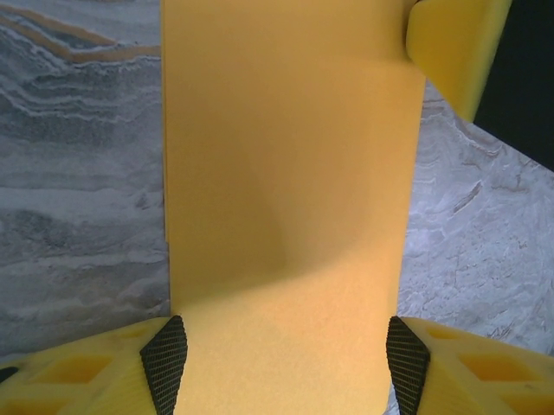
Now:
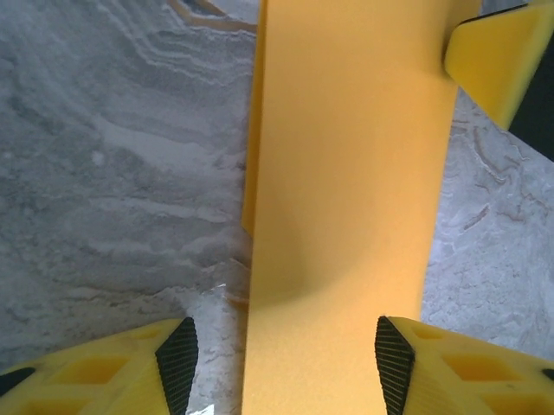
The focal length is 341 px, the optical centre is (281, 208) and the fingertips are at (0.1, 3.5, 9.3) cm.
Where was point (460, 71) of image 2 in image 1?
[421, 54]
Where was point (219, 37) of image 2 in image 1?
[112, 69]
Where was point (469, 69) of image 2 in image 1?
[429, 52]
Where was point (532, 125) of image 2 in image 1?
[499, 117]
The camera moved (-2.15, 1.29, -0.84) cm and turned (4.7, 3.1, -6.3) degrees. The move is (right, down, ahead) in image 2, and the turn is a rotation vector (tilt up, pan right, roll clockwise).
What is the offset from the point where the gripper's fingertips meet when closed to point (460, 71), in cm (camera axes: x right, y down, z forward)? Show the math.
In image 1: (421, 54)
Lens distortion: small
Corrected for the turn = (421, 54) rotated by (-4.7, -3.1, 6.3) degrees = (410, 104)
Parallax in x = 410 - 460 = -50 px
Pixels from centre = 410 - 281 = 129 px
Depth = (focal length * move right - pixels from centre * move ahead) / parallax = (341 * (-2.15) - 129 * (-0.84)) / (-50) = (-733.15 - (-108.36)) / (-50) = -624.79 / (-50) = 12.5 cm
Right of the camera: about 6.7 cm
Down from the camera: about -5.1 cm
Offset = (right, down, depth) - fingertips = (6.7, -5.1, 12.5) - (0.1, 3.5, 9.3) = (6.6, -8.6, 3.2) cm
Would the fingertips close on that exact spot? no
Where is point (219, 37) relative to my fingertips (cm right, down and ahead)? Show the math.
In image 1: (112, 69)
Lens distortion: small
Corrected for the turn = (112, 69) rotated by (-4.7, -3.1, 6.3) degrees = (109, 79)
Parallax in x = 109 - 219 = -110 px
Pixels from centre = 109 - 281 = -172 px
Depth = (focal length * move right - pixels from centre * move ahead) / parallax = (341 * (-2.15) - (-172) * (-0.84)) / (-110) = (-733.15 - 144.48) / (-110) = -877.63 / (-110) = 8.0 cm
Right of the camera = (x - centre x) * depth / focal length = (219 - 281) * 8.0 / 341 = -1.5 cm
Down from the camera = (y - centre y) * depth / focal length = (37 - 208) * 8.0 / 341 = -4.0 cm
Offset = (right, down, depth) - fingertips = (-1.5, -4.0, 8.0) - (0.1, 3.5, 9.3) = (-1.6, -7.5, -1.3) cm
Would the fingertips close on that exact spot? no
